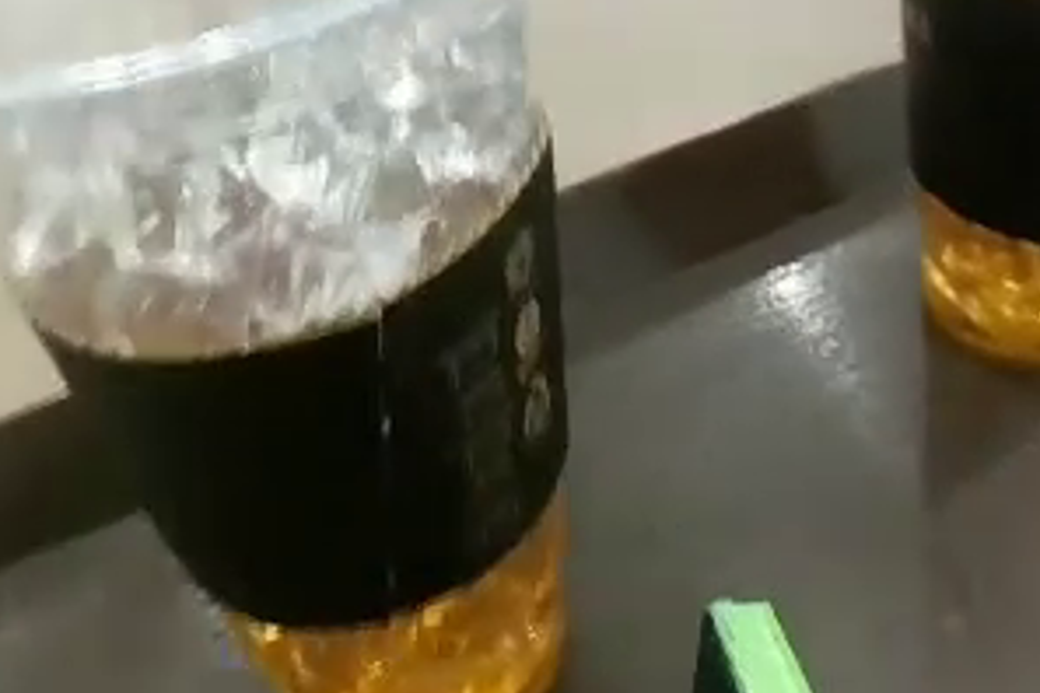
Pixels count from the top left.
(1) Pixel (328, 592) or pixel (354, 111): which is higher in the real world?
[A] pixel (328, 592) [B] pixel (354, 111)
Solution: [B] pixel (354, 111)
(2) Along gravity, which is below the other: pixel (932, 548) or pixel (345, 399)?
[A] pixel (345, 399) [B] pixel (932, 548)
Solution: [B] pixel (932, 548)
